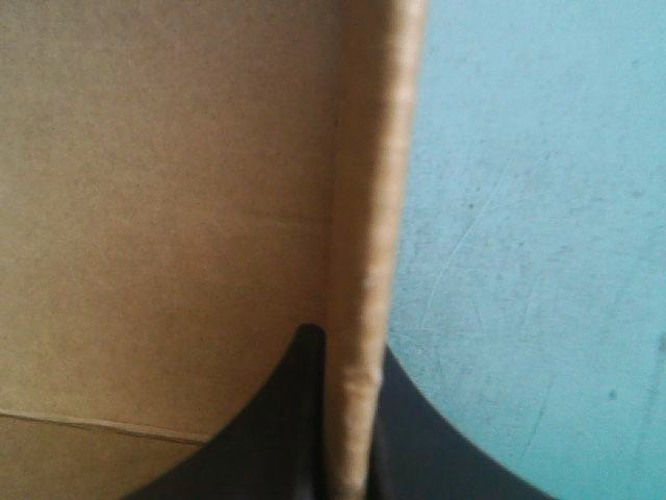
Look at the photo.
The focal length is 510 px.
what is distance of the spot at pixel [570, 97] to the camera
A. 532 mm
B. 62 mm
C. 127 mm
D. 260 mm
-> D
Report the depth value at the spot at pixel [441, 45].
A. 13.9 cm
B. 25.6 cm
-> B
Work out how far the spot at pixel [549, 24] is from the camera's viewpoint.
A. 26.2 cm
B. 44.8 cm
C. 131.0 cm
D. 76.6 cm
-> A
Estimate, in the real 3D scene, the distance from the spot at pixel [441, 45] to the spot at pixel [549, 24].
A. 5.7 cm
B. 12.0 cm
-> A
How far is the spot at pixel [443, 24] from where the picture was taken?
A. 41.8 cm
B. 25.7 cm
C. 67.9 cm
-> B
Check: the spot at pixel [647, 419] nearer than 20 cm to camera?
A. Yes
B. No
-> B
